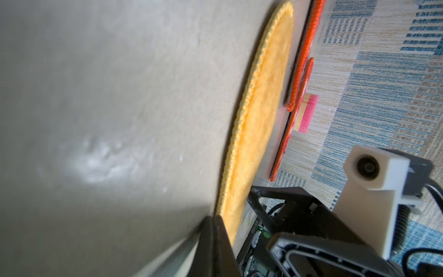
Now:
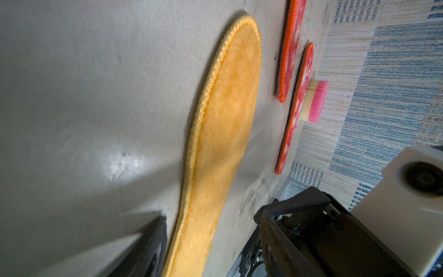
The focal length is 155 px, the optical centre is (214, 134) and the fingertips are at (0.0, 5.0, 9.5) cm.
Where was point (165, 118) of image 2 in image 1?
[217, 117]
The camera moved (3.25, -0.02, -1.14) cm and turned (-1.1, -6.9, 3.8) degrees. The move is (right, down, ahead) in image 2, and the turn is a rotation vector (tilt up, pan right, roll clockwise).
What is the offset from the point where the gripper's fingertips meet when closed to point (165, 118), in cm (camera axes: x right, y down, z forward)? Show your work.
Match in image 1: (217, 117)
Lens distortion: small
Corrected for the turn = (217, 117) rotated by (1.1, 6.9, -3.8) degrees = (235, 113)
Disparity in x = 235 − 165 = 70 px
Pixels from centre = 235 − 214 = 21 px
Depth = (focal length × move right − pixels from centre × move ahead) / disparity = (155 × 3.25 − 21 × (-1.14)) / 70 = (503.75 − (-23.94)) / 70 = 527.69 / 70 = 7.5 cm
Right of the camera = (x − centre x) × depth / focal length = (165 − 214) × 7.5 / 155 = -2.4 cm
Down from the camera = (y − centre y) × depth / focal length = (118 − 134) × 7.5 / 155 = -0.8 cm
From the fingertips = (right, down, depth) − fingertips = (-2.4, -0.8, 7.5) − (0.0, 5.0, 9.5) = (-2.4, -5.8, -2.0) cm
Is that point where the fingertips would close? no
